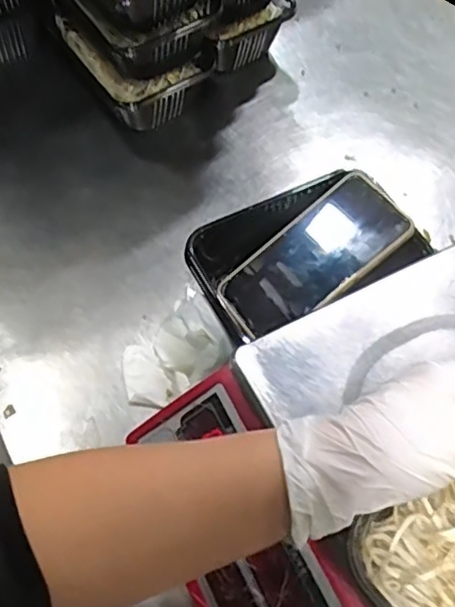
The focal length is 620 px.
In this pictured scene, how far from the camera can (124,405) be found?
507 mm

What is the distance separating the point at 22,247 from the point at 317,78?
37.6 centimetres

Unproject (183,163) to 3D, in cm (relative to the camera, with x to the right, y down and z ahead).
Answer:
(-4.5, -14.3, 62.6)

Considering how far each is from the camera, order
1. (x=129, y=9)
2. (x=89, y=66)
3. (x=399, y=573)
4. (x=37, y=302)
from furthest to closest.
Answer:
(x=89, y=66)
(x=37, y=302)
(x=129, y=9)
(x=399, y=573)

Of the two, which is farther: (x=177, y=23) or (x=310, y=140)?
(x=310, y=140)

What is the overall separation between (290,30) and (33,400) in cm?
51.7

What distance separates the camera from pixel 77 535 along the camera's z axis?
0.286m

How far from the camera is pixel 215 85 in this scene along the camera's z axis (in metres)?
0.676

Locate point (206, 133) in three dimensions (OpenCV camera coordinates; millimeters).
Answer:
(-22, -182, 653)

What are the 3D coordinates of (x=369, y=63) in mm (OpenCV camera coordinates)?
(165, -279, 714)

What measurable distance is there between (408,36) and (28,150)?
46.6 centimetres

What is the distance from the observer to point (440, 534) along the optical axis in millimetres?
306

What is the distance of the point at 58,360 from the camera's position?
52.5cm

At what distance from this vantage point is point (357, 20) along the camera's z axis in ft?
2.447

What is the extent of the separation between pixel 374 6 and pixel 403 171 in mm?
271

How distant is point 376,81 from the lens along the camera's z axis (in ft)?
2.296

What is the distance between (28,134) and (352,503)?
52.3 centimetres

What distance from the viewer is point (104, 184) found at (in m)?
0.614

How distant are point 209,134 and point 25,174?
196 millimetres

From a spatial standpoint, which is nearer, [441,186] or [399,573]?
[399,573]

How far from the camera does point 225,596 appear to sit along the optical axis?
1.316 ft

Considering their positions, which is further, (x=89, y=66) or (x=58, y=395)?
(x=89, y=66)

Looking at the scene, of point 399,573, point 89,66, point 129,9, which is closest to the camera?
point 399,573
